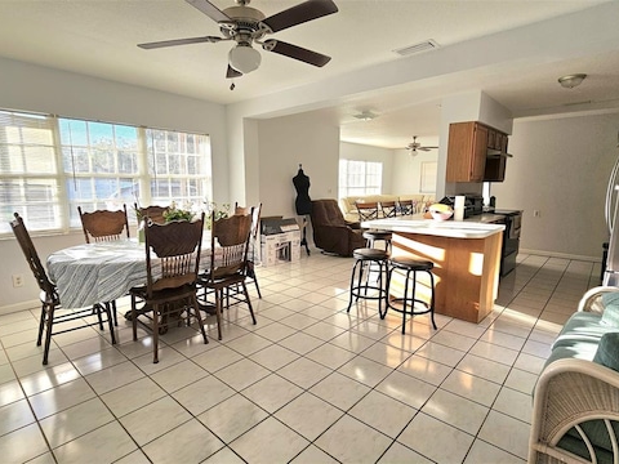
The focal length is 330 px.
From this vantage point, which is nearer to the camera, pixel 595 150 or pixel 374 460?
pixel 374 460

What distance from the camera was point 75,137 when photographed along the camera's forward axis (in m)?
3.62

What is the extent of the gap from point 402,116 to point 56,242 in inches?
214

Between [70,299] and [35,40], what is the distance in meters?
2.20

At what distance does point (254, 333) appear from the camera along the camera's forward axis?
290 cm

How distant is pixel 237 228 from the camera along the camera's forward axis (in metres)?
2.81

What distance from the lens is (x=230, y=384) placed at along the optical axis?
7.06ft

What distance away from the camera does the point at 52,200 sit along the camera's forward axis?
11.6 ft

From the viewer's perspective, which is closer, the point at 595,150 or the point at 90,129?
the point at 90,129

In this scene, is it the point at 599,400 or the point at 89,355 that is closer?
the point at 599,400

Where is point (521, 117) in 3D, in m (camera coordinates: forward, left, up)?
(5.33, -3.37, 1.81)

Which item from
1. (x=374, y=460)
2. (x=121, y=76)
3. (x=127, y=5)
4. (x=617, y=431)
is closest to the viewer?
(x=617, y=431)

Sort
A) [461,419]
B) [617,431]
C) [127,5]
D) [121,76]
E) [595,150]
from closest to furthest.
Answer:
[617,431]
[461,419]
[127,5]
[121,76]
[595,150]

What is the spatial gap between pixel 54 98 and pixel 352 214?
5955mm

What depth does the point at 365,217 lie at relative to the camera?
7.60 meters

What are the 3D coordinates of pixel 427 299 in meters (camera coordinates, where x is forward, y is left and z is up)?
(3.37, -1.19, -0.68)

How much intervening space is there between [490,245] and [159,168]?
4060 millimetres

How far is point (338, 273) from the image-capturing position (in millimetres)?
4816

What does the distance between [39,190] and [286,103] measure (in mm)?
2965

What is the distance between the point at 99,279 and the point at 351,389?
6.18ft

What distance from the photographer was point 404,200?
1071 cm

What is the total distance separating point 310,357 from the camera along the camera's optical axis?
248 centimetres

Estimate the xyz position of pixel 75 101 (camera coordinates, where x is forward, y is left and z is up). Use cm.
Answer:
(355, 256, 143)
